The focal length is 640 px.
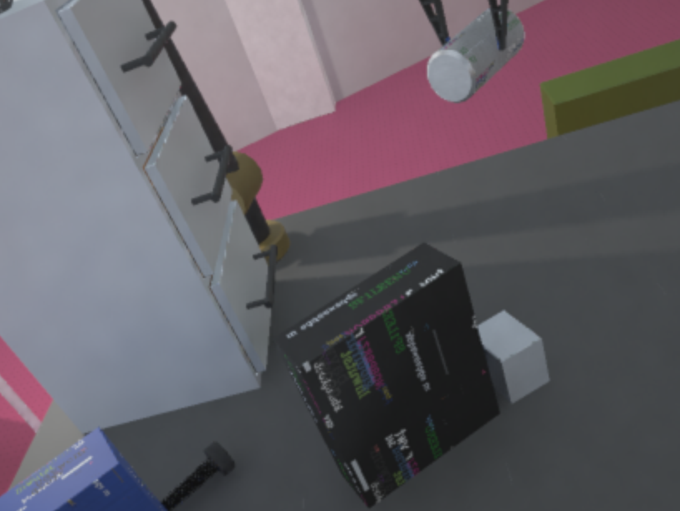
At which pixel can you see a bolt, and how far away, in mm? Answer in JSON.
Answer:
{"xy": [200, 475], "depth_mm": 677}

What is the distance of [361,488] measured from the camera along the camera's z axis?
58.9 centimetres

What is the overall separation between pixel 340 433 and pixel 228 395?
11.54 inches

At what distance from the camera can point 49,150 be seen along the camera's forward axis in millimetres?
621

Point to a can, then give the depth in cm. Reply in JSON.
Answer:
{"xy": [473, 57], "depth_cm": 75.6}

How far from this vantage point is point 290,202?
8.564 feet

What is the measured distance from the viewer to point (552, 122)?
160.0 centimetres

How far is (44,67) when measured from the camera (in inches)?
22.79

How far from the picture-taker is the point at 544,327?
0.733 metres

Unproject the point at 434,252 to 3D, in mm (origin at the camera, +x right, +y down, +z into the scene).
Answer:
(83, -2, 573)

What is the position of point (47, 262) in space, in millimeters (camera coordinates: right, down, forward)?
(-319, 8, 689)

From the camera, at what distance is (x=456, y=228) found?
951mm

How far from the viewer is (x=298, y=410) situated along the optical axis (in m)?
0.746

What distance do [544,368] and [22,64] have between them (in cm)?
57.3
